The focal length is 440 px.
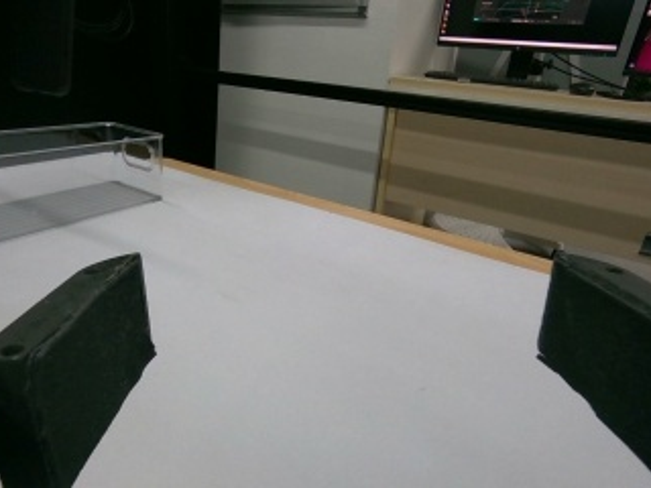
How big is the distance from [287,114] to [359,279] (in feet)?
4.687

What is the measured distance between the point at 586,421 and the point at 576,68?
188.4 centimetres

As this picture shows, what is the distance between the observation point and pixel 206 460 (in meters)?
0.189

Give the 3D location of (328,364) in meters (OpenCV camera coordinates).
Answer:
(0.001, 0.071, 0.259)

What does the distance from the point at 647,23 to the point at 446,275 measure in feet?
5.080

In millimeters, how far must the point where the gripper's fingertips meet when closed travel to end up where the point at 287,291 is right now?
225

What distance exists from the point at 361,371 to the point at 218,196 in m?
0.340

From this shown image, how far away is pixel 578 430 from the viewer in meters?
0.231

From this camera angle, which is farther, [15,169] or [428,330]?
[15,169]

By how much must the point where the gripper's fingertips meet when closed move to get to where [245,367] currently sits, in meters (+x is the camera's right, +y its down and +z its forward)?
(-0.050, 0.063, 0.136)

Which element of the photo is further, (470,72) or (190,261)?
(470,72)

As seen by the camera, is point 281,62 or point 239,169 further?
point 239,169

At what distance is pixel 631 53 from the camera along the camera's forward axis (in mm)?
1466

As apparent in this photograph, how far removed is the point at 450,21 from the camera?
5.591 feet

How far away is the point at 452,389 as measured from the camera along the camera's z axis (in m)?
0.251

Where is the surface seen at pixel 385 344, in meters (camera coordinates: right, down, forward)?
(0.038, 0.064, 0.284)

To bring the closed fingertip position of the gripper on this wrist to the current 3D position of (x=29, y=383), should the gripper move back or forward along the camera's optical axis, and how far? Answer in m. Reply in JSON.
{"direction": "back", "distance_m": 0.057}

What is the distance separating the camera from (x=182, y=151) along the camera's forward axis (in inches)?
62.43

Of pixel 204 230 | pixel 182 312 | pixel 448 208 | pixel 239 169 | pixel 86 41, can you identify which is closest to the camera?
pixel 182 312

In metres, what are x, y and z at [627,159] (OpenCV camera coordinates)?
(0.821, -0.230, 1.233)

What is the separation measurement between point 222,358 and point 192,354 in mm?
18

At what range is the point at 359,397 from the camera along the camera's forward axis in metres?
0.236

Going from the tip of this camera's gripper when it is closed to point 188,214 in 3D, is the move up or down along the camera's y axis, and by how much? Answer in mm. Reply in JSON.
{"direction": "up", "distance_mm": 38}

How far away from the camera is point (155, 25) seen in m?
1.338

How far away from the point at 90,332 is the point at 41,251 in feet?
1.128

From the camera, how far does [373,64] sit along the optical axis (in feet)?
4.781

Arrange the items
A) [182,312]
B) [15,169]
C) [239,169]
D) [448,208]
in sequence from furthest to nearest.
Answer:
[239,169], [448,208], [15,169], [182,312]
